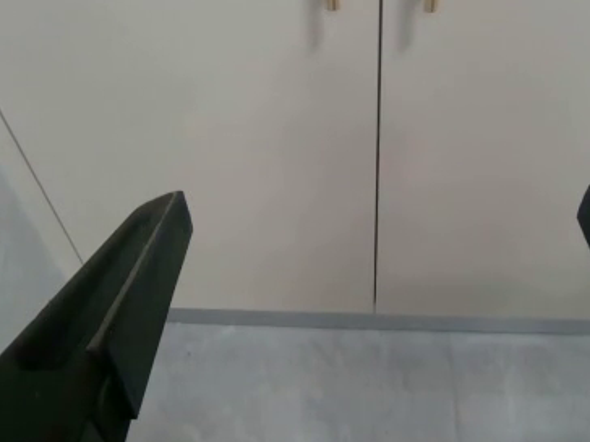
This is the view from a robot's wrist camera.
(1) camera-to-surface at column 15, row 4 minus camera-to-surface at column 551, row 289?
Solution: -0.157 meters.
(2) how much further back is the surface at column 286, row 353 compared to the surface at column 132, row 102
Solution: 0.291 meters.
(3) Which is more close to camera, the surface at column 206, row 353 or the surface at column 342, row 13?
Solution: The surface at column 342, row 13.
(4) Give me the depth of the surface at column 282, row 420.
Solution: 0.746 meters.
